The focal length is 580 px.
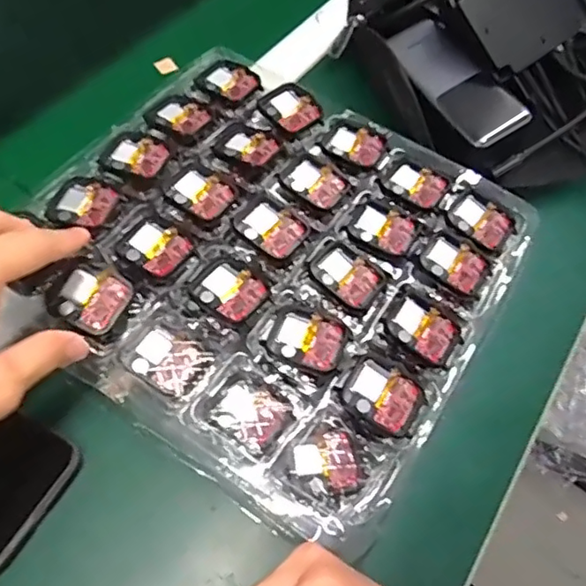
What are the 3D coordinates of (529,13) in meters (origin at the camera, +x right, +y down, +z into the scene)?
(0.174, -0.206, 0.426)

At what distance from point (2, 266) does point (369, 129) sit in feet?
0.893

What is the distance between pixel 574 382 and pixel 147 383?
0.958 meters

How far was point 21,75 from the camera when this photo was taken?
4.349 ft

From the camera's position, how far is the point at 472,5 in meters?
0.430

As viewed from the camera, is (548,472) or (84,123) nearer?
(84,123)

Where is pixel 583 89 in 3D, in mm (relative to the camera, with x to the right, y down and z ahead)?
(228, -159, 453)

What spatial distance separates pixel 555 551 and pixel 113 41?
4.636 feet

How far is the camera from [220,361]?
13.09 inches

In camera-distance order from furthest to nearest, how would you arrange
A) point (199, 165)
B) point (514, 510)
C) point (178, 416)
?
1. point (514, 510)
2. point (199, 165)
3. point (178, 416)

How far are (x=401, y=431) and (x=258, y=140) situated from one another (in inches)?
8.77

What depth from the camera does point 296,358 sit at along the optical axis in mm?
328

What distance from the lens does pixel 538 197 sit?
47.7cm

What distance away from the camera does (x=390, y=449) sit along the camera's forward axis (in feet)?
1.046

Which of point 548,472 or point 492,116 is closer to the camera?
point 492,116

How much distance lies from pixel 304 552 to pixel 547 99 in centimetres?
38.1

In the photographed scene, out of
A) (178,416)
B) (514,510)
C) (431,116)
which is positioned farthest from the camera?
(514,510)

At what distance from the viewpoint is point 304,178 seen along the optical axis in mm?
395

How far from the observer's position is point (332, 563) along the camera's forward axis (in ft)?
0.828

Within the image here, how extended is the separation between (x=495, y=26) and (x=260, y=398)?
0.322m

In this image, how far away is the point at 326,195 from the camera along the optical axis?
390 mm

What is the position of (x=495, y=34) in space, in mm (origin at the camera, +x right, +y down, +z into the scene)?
(151, -192, 430)

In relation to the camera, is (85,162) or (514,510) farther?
(514,510)
